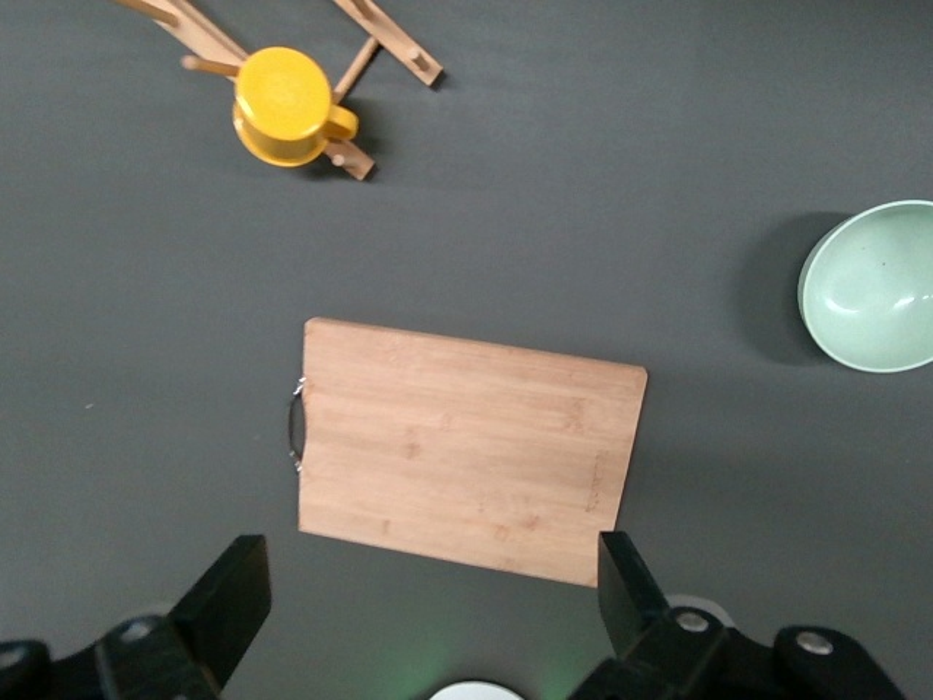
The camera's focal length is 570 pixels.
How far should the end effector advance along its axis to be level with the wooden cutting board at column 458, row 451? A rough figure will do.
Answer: 40 cm
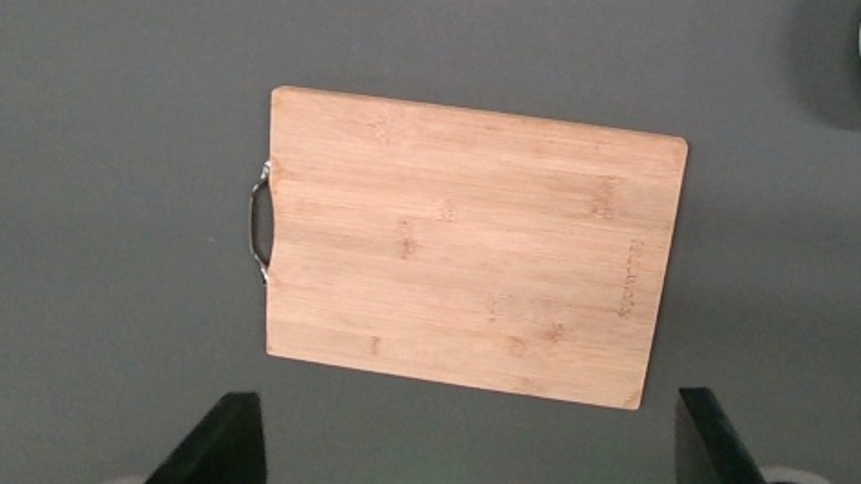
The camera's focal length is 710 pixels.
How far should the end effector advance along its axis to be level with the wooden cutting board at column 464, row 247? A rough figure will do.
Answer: 41 cm
